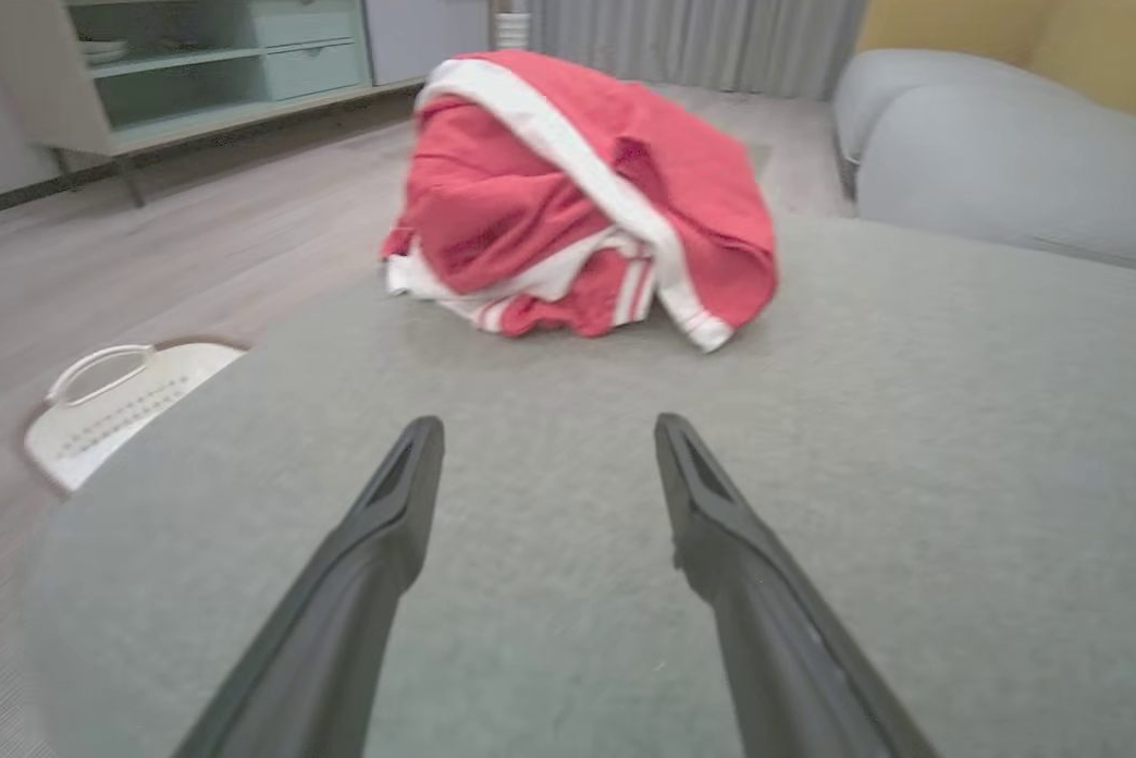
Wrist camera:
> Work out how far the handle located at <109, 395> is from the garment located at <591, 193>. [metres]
0.668 m
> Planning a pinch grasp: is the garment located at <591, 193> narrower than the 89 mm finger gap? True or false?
false
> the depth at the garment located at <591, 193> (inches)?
9.4 in
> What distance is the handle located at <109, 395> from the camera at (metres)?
0.620 m
